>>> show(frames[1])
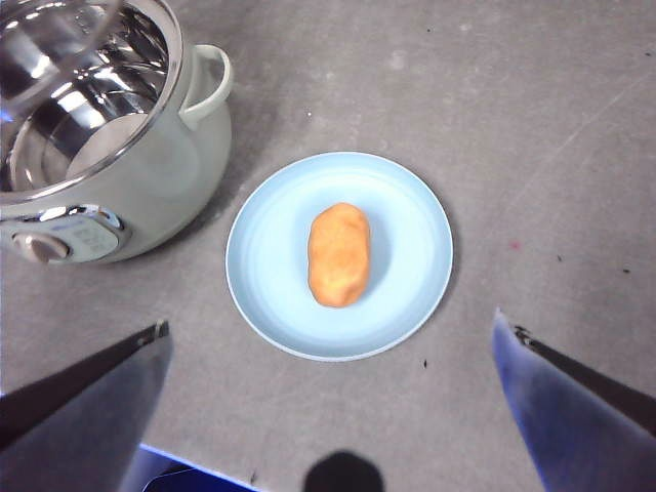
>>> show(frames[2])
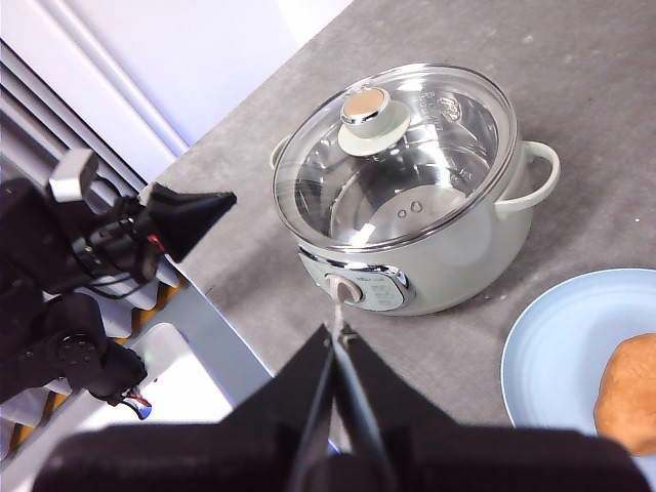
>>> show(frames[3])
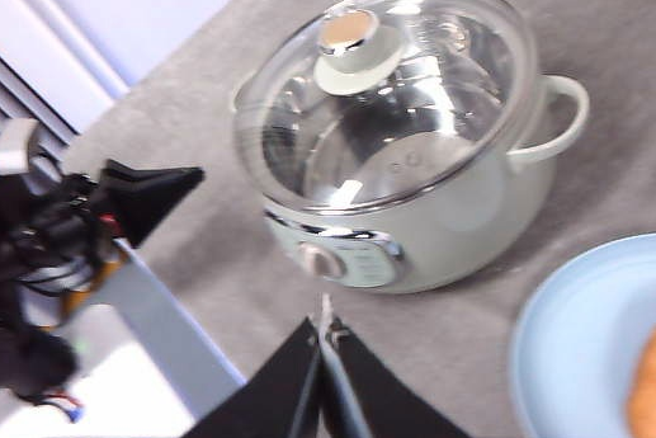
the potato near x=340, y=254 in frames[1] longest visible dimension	0.087 m
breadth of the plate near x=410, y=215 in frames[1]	0.199 m
